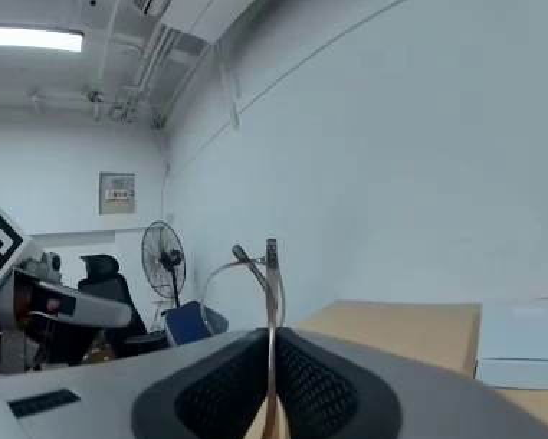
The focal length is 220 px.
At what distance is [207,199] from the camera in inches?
79.08

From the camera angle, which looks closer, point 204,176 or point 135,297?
point 204,176

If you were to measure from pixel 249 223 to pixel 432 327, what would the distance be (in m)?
1.25

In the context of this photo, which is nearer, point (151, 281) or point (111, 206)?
point (151, 281)

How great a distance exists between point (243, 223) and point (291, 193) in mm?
508

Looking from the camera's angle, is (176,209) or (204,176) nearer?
(204,176)

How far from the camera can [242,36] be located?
161.7 centimetres

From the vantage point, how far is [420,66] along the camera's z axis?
0.70 metres

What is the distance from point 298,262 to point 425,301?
0.68 m

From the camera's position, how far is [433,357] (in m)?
0.41

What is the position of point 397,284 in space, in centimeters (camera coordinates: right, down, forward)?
(52.6, 27.5, 82.7)

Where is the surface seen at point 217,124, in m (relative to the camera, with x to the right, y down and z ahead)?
(-0.509, -0.863, 1.848)

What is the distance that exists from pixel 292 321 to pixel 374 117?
3.977 feet

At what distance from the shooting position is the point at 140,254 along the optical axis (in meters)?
2.56

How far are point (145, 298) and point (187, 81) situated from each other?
2.72 m

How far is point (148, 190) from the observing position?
8.947 ft

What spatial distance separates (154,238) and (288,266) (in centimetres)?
154.4

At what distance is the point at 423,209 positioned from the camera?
752mm

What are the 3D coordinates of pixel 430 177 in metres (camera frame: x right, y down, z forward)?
(0.607, -0.163, 0.725)

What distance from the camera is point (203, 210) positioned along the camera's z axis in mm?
2082

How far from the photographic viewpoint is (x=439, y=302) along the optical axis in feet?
2.29

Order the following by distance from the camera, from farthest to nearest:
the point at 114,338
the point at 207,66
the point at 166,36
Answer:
1. the point at 207,66
2. the point at 166,36
3. the point at 114,338

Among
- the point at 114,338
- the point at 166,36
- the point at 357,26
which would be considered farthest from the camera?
the point at 166,36
